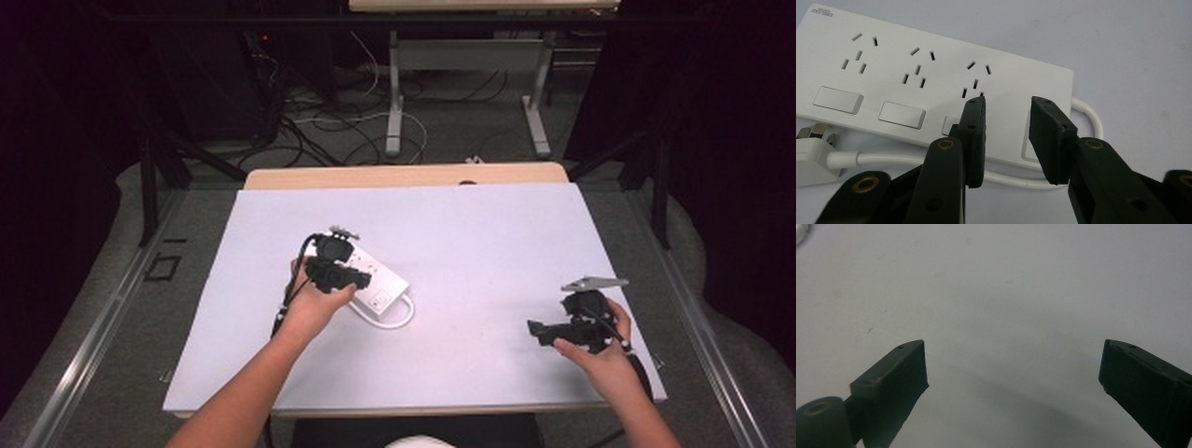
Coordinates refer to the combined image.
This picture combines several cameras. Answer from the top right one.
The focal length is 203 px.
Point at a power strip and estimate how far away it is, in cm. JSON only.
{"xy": [889, 69], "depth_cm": 14.8}
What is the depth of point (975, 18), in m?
0.197
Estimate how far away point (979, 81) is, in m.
0.154
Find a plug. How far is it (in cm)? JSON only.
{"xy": [810, 152], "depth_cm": 11.9}
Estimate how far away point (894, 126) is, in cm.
13.8
